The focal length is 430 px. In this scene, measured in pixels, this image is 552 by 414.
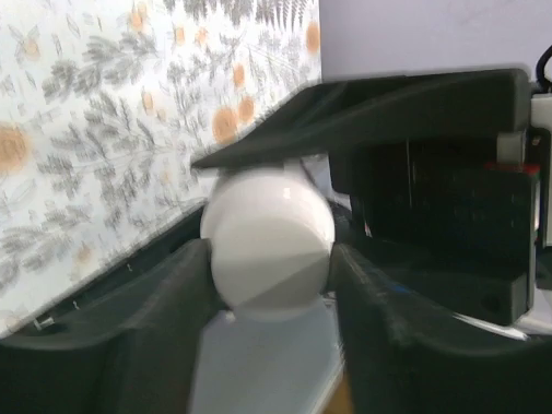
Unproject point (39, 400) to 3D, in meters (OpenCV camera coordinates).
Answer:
(-0.027, 0.022, 0.049)

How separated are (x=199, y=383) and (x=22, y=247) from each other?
0.29 meters

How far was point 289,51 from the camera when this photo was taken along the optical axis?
0.52 m

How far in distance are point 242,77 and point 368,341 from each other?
0.40 meters

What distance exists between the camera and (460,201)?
0.17 meters

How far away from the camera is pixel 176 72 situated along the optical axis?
36.9 centimetres

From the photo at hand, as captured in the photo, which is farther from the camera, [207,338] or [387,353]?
[207,338]

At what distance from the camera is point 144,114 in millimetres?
348

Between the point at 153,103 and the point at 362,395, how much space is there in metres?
0.31

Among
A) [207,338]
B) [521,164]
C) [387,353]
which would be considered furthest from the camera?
[207,338]

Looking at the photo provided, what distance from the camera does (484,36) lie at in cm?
52.8

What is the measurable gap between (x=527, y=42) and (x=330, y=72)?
257 millimetres

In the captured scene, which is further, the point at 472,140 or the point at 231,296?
the point at 472,140

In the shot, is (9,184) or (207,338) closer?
(9,184)

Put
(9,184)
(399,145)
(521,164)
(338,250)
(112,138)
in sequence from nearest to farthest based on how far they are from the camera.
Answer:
(338,250), (521,164), (399,145), (9,184), (112,138)

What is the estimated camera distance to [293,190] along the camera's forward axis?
0.479 ft

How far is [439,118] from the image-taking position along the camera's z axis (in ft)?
0.49

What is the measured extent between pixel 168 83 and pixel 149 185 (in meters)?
0.09

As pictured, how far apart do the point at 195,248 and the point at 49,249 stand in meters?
0.21

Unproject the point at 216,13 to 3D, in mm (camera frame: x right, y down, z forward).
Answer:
(-56, -182, 400)

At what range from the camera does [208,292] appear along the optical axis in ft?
0.49

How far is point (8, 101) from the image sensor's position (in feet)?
0.83

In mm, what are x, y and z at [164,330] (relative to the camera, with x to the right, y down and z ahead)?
(-24, 26, 91)
